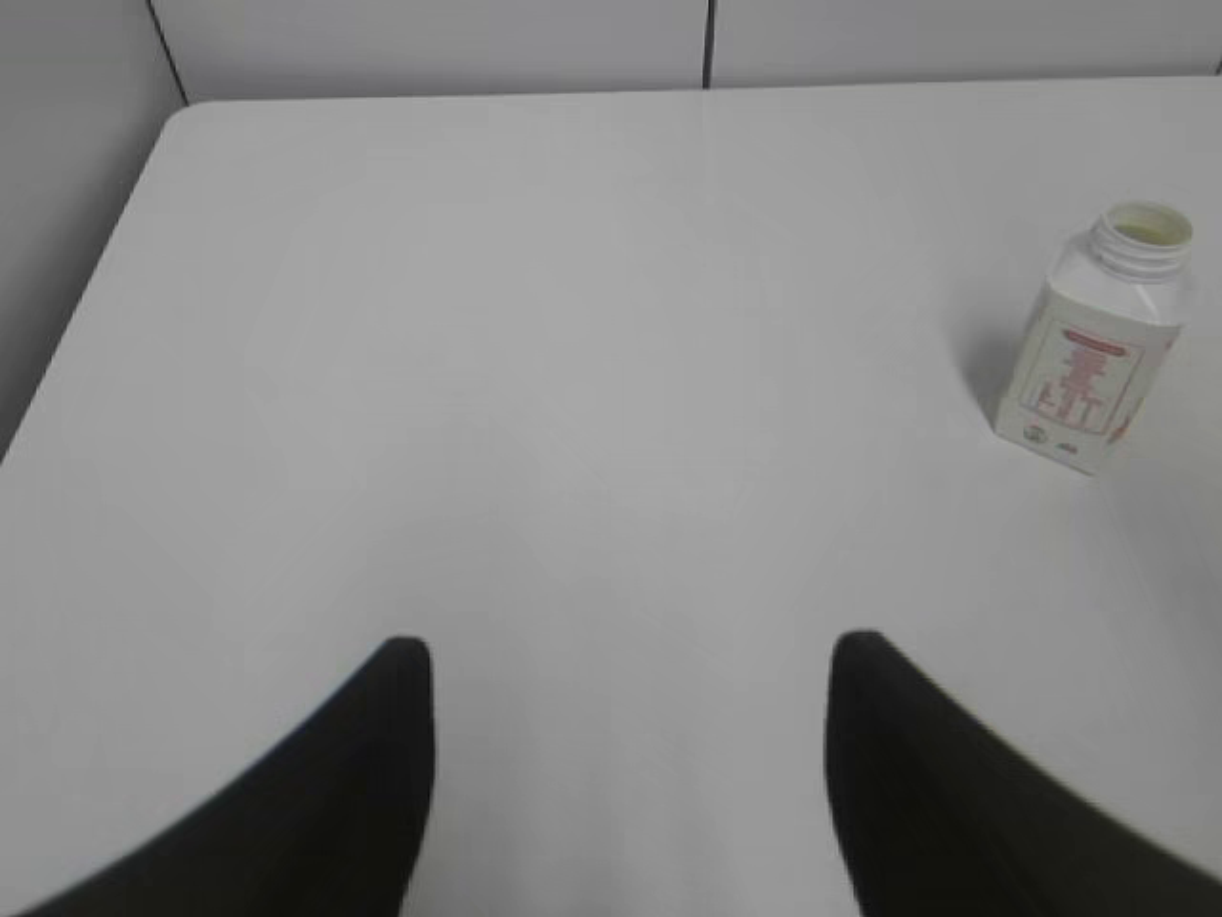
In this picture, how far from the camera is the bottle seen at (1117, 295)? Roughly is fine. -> Looks like 38 centimeters.
